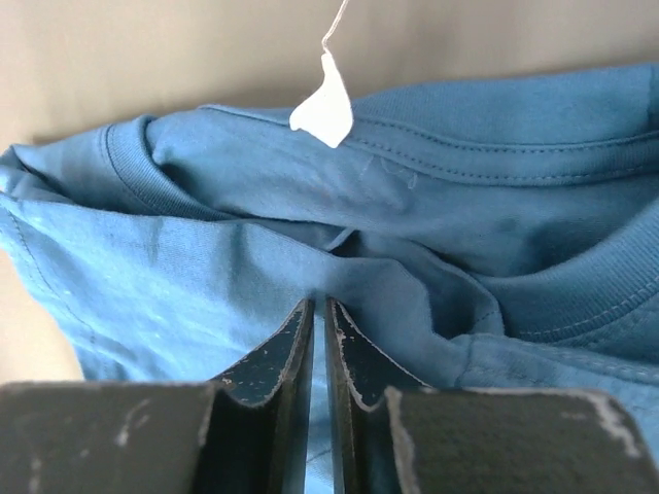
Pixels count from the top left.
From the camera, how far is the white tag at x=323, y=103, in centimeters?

about 11.6 cm

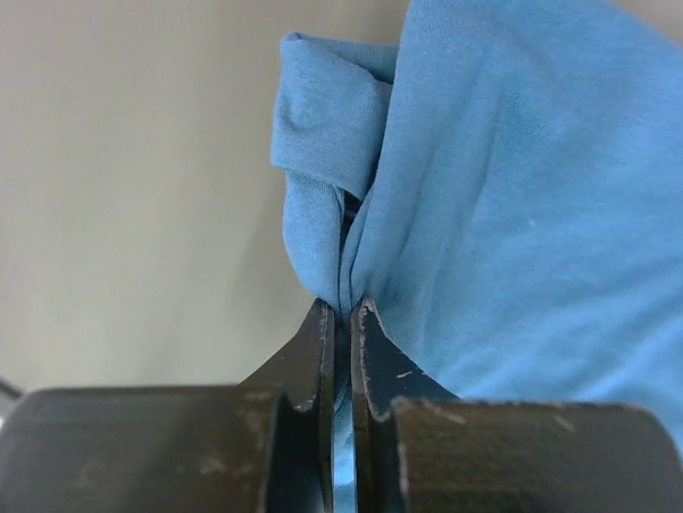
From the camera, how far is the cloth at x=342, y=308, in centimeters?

about 13.2 cm

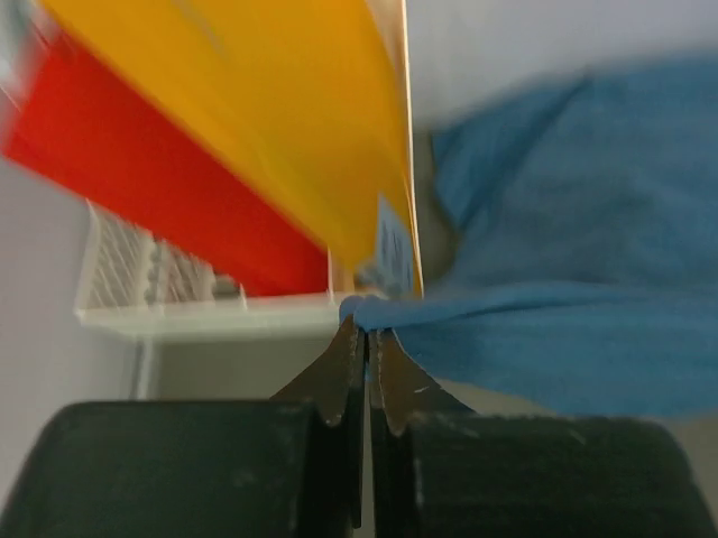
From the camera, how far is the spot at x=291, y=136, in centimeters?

about 23.3 cm

